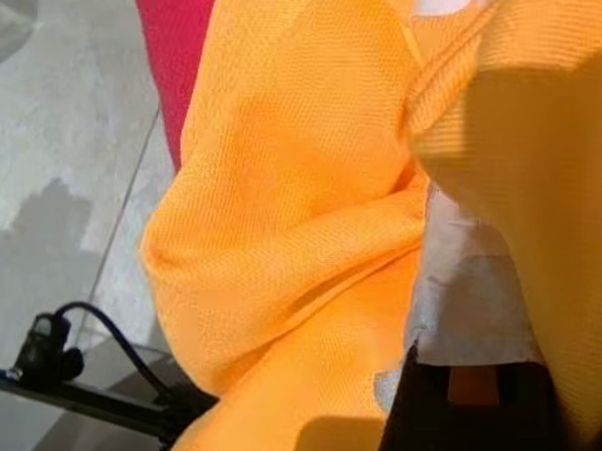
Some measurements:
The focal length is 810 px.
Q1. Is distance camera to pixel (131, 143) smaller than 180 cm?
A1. Yes.

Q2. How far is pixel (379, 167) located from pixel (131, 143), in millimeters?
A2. 784 mm.

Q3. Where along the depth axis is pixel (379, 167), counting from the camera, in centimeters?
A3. 11.7 cm.

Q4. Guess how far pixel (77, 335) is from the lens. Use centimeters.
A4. 85.4 cm.

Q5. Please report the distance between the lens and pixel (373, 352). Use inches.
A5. 4.6 in.

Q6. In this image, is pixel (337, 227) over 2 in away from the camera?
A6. Yes.

